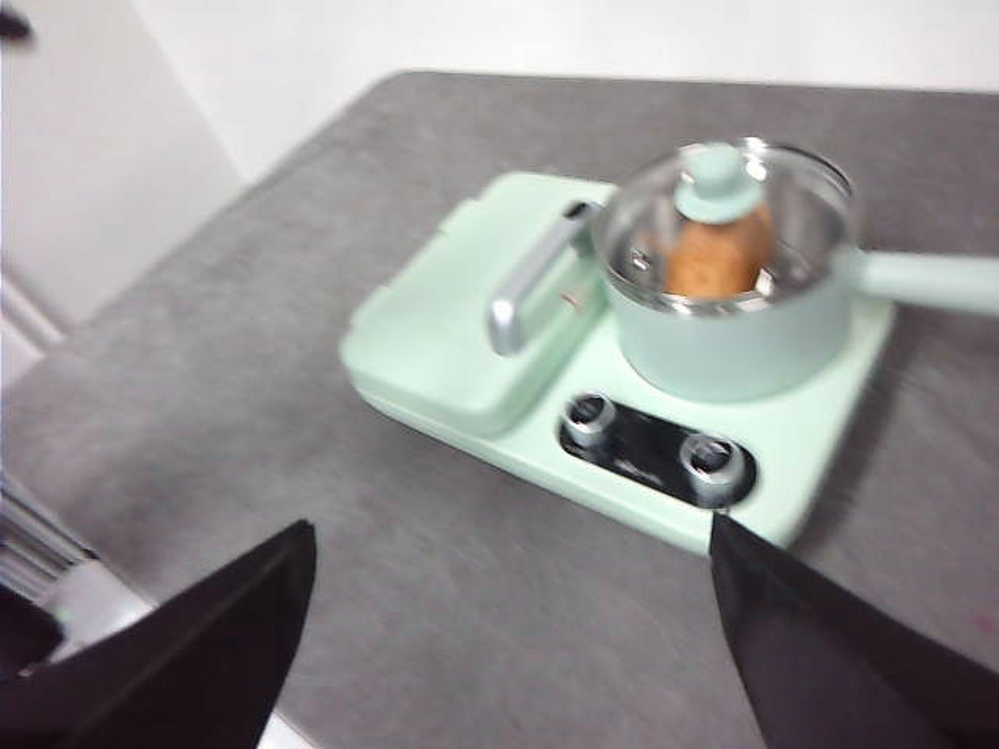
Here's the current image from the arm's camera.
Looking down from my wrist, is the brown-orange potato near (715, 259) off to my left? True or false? False
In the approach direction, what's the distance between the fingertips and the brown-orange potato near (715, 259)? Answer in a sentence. Moving straight along its axis, the tool tip reaches the level of the brown-orange potato near (715, 259) after 12.7 in.
